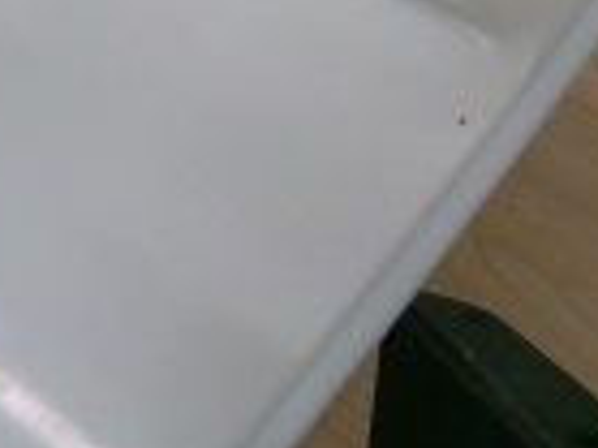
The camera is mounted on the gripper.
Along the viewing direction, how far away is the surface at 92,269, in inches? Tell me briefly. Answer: From where the picture was taken, the surface at 92,269 is about 7.0 inches away.
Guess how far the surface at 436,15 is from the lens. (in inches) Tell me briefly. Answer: From the lens, the surface at 436,15 is about 8.7 inches away.
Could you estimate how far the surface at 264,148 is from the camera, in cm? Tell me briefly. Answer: The distance between the lens and the surface at 264,148 is 19.8 centimeters.
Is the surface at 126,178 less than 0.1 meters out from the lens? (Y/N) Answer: N
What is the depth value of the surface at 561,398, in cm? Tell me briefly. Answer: The range from the camera to the surface at 561,398 is 8.3 centimeters.
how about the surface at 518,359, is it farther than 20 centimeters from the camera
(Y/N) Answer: N
